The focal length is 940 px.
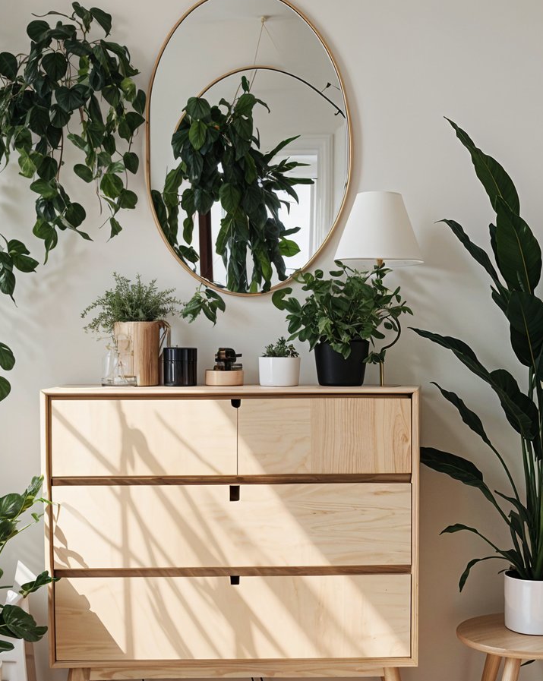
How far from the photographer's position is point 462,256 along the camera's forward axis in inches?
111

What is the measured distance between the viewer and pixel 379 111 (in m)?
2.85

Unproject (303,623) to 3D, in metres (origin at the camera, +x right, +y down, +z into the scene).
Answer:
(0.08, 0.74, 2.41)

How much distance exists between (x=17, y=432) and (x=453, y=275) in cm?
139

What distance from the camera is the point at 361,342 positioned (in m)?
2.61

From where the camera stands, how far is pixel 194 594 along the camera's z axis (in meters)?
2.43

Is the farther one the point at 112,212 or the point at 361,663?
the point at 112,212

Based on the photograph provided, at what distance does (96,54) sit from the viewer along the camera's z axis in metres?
2.71

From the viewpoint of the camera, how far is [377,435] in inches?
96.1

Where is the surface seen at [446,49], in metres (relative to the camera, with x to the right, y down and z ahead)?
(0.52, -0.86, 2.84)

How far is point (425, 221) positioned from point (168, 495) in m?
1.12

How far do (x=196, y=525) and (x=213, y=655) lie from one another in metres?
0.34

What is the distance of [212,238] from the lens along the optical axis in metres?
2.85

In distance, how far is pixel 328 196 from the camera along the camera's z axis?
2843 mm

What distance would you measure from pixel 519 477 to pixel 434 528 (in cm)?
30

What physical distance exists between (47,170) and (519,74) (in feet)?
4.62

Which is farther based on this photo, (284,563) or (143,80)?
(143,80)

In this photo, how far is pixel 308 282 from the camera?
8.58 ft

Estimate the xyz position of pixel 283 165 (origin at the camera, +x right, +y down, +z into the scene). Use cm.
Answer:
(4, -52, 284)

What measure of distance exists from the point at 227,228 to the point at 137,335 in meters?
0.44

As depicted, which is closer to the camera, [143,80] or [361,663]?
[361,663]
